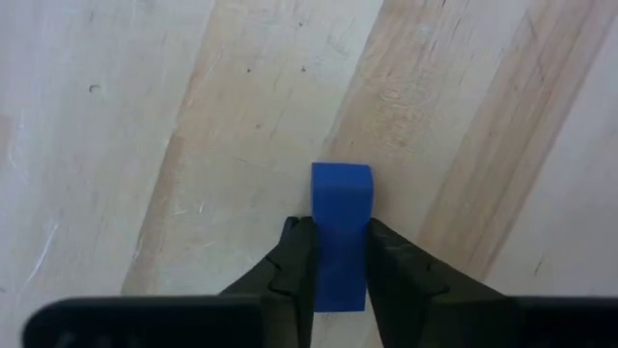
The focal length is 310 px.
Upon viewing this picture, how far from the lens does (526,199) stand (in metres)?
0.112

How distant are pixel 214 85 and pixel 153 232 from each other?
5.1 cm

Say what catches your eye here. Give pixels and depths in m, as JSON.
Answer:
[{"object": "small blue block", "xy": [340, 193], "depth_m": 0.097}]

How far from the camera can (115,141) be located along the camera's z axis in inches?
3.64

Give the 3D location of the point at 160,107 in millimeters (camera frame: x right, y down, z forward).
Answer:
(-44, -20, 91)

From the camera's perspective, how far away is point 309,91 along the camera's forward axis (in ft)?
0.311

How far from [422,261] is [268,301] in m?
0.048

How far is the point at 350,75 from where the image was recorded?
0.095 m

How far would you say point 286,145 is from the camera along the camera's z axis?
0.322 ft

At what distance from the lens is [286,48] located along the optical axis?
9.1 centimetres

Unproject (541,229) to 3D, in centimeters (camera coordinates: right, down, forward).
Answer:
(8.6, 1.9, 11.6)

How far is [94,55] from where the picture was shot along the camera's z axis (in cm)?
8.6

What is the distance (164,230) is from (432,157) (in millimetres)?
91

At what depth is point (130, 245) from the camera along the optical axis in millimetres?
101

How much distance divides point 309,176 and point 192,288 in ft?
0.183
